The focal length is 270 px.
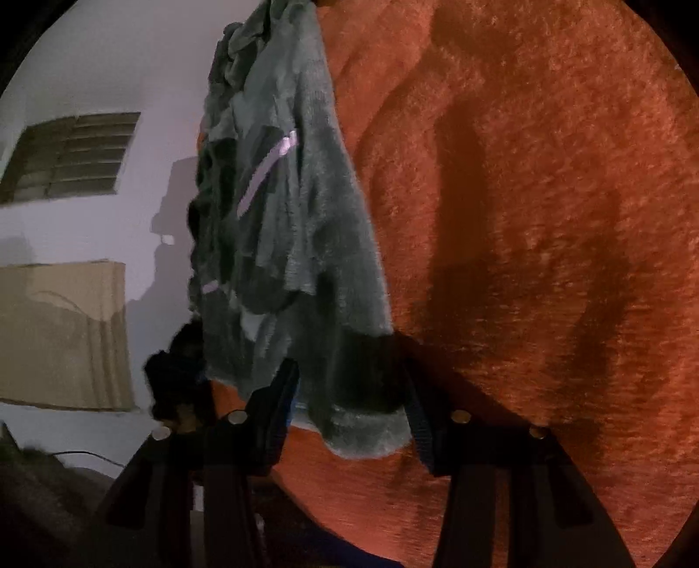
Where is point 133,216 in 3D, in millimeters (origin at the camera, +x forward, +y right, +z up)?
(901, -978, 356)

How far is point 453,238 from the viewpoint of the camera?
0.089 m

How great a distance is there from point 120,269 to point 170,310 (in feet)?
1.008

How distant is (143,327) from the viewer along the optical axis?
88.2 centimetres

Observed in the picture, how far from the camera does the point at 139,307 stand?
882 mm

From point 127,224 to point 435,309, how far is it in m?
1.332

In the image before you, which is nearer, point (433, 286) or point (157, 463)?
point (157, 463)

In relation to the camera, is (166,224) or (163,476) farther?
(166,224)

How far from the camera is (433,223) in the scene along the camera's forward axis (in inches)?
3.73

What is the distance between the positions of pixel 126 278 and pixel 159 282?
0.536ft

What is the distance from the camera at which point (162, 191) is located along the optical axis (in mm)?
994

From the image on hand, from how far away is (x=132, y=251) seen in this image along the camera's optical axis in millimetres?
889

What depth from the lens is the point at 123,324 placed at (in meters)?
0.828

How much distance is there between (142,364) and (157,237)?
0.559 m

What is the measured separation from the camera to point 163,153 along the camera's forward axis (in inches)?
38.80

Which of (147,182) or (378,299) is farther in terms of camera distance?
(147,182)

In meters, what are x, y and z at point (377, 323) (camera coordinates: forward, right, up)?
(0.113, 0.013, -0.012)
